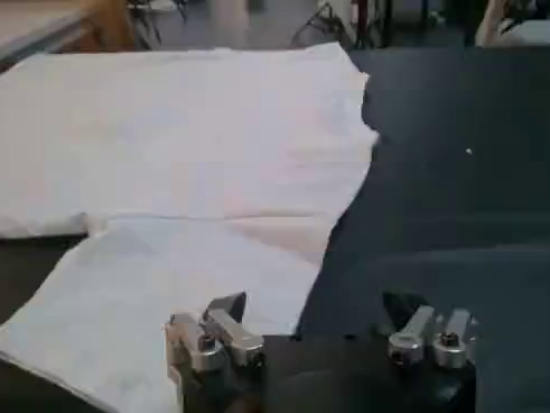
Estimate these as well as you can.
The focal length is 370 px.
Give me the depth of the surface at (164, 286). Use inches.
Roughly 10.9 in.
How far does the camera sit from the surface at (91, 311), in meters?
Roughly 0.266 m.
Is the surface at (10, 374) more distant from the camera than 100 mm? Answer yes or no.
Yes.
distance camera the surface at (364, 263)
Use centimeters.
Roughly 28.8 cm.
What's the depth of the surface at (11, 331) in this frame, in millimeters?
Roughly 260 mm.
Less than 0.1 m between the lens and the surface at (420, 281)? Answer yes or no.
No.
